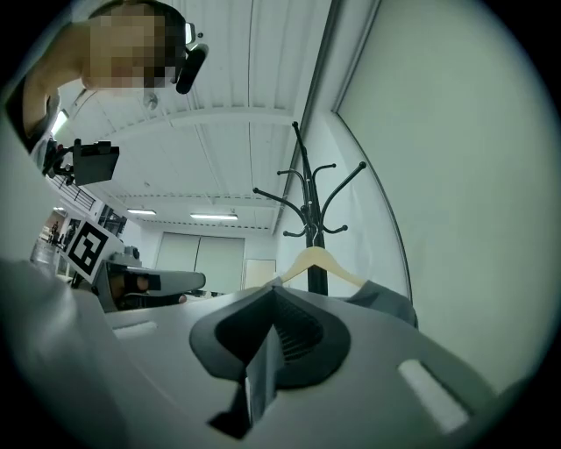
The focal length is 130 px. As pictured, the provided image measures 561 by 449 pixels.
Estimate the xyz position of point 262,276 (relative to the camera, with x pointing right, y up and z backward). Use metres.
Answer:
(-0.517, -1.623, -3.794)

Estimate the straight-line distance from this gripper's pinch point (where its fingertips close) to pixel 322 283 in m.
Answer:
0.296

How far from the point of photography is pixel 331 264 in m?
0.314

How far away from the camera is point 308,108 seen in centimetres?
120.8

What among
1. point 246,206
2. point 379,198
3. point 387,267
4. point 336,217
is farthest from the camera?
point 246,206

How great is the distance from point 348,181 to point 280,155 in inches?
71.70

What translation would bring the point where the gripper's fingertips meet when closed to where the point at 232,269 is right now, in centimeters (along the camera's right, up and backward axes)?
(-162.1, -157.7, -419.9)

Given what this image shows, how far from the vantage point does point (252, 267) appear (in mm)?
3915

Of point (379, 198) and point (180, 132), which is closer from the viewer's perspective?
point (379, 198)

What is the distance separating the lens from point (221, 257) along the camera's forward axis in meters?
4.419

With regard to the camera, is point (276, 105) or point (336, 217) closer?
point (336, 217)

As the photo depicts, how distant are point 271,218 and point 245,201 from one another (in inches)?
48.98

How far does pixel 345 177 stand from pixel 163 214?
5217 mm

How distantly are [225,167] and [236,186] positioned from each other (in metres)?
0.521

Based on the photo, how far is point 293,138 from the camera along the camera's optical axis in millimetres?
1457

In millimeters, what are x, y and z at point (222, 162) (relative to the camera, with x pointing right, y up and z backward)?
(-967, 1008, -2017)

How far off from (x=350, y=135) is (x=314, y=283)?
1.054 metres

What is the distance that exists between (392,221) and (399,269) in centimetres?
23.3

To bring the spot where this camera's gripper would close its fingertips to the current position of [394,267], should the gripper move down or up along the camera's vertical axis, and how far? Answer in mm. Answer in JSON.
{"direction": "down", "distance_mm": 137}

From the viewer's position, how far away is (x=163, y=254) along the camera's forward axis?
4.090 meters

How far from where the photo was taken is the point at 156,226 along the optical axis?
4309mm

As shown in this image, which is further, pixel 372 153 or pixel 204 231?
pixel 204 231

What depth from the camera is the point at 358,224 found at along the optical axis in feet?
1.826

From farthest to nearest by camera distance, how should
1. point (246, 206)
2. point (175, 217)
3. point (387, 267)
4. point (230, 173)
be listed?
point (175, 217)
point (246, 206)
point (230, 173)
point (387, 267)

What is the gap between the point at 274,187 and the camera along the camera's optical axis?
2655mm

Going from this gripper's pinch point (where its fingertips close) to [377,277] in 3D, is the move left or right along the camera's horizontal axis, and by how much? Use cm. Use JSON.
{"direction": "right", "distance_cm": 39.2}

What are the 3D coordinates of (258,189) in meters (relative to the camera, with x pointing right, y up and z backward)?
(-0.080, 0.121, -0.477)
